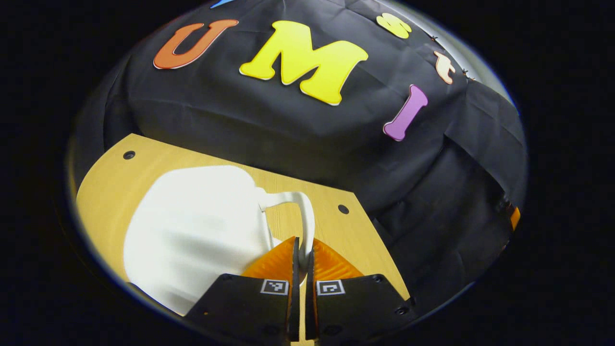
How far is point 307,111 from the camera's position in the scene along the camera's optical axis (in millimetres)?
434

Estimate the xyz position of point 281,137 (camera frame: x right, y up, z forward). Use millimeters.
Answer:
(-80, 141, 478)

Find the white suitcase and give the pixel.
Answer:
(192, 235)

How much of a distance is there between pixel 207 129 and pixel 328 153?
435 mm

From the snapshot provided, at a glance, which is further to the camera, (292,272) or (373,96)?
(373,96)

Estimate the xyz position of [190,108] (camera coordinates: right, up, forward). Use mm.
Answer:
(-366, 244, 341)

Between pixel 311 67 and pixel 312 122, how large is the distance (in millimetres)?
206

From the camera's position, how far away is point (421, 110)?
0.480m

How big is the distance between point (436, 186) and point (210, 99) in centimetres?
112.7

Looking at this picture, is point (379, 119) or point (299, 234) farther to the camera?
point (379, 119)

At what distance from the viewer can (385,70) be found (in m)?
0.364

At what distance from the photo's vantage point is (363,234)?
0.481 meters

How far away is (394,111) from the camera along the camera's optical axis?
47.2cm

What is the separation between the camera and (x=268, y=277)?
2.85 inches

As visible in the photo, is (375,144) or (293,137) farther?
(375,144)

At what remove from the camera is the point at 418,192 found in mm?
686

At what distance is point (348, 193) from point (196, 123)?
0.697 metres

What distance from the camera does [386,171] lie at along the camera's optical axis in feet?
2.196
